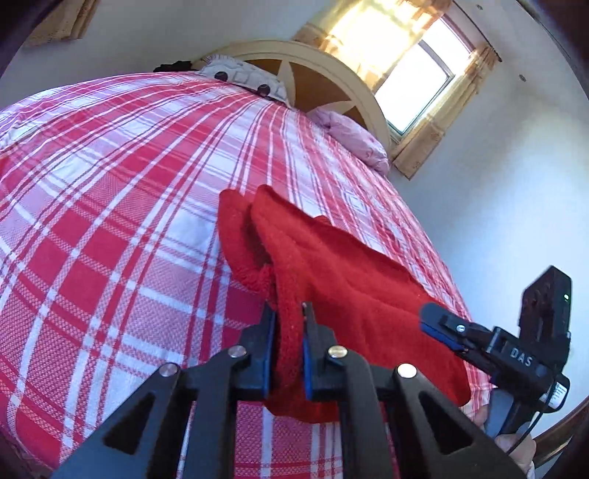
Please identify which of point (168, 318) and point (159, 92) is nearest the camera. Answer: In this photo, of point (168, 318) and point (159, 92), the one closer to the camera is point (168, 318).
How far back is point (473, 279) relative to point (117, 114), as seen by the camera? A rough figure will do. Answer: From the camera, point (473, 279) is more distant than point (117, 114) by 0.91 meters.
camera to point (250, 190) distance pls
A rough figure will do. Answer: Point (250, 190) appears at a camera distance of 0.31 meters.
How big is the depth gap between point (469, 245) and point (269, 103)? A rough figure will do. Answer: Point (469, 245) sits deeper in the scene than point (269, 103), by 0.23 meters.
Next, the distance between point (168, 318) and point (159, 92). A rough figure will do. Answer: From point (168, 318) to point (159, 92) it is 0.62 meters.
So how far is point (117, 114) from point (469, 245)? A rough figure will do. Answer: The Euclidean distance from point (117, 114) to point (469, 245) measures 1.97 meters.
